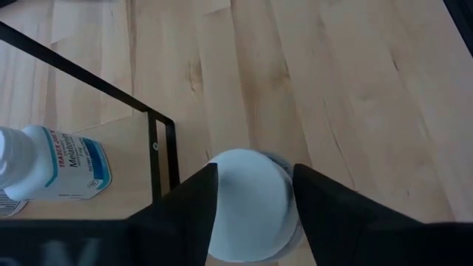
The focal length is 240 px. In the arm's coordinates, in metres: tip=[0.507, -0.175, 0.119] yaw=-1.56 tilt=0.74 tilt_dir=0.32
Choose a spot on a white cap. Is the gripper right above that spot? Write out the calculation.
White cap: at (247, 203)
Spot straight below the gripper: (260, 176)
Gap right in the picture ≈ -0.005 m
Gap up in the picture ≈ -0.012 m
Picture right, in the arm's axes = (cos(yaw), sin(yaw)) = (cos(-1.56), sin(-1.56)) = (0.011, -1.000)
Picture up, in the arm's axes = (-sin(yaw), cos(yaw)) = (1.000, 0.011)
Move = gap right * picture right + gap up * picture up = -0.005 * (0.011, -1.000) + (-0.012) * (1.000, 0.011) = (-0.012, 0.005) m
Goal = tip + move = (0.507, -0.175) + (-0.012, 0.005) = (0.495, -0.170) m
Length of the move = sqrt((-0.012)^2 + 0.005^2) = 0.013 m
Lined up (within 0.02 m)? 0.013 < 0.02, so yes
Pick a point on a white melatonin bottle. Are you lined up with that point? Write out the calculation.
White melatonin bottle: at (52, 162)
Spot straight below the gripper: (260, 176)
Gap right in the picture ≈ -0.146 m
Gap up in the picture ≈ 0.019 m
Picture right, in the arm's axes = (cos(yaw), sin(yaw)) = (cos(-1.56), sin(-1.56)) = (0.011, -1.000)
Picture up, in the arm's axes = (-sin(yaw), cos(yaw)) = (1.000, 0.011)
Move = gap right * picture right + gap up * picture up = -0.146 * (0.011, -1.000) + 0.019 * (1.000, 0.011) = (0.017, 0.146) m
Goal = tip + move = (0.507, -0.175) + (0.017, 0.146) = (0.524, -0.029) m
Length of the move = sqrt(0.017^2 + 0.146^2) = 0.147 m
Lined up (within 0.02 m)? 0.147 >= 0.02, so no
